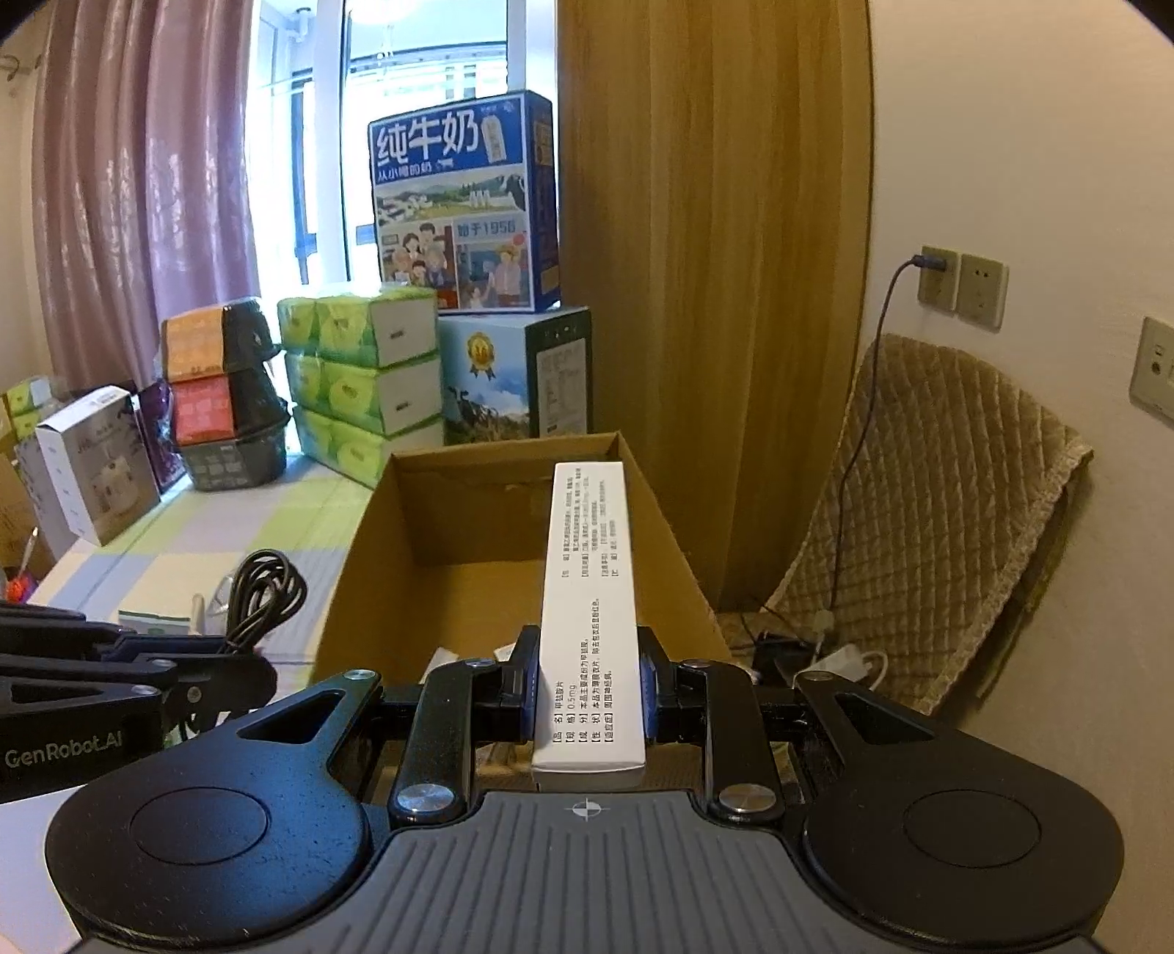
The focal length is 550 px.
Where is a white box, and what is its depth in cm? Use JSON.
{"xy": [588, 723], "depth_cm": 10.4}
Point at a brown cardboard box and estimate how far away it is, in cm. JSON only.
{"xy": [446, 558], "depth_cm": 53.8}
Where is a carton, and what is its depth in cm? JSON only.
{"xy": [462, 177], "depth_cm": 55.8}
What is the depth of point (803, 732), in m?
0.078
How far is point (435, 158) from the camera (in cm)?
55.0
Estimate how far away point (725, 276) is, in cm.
74.9
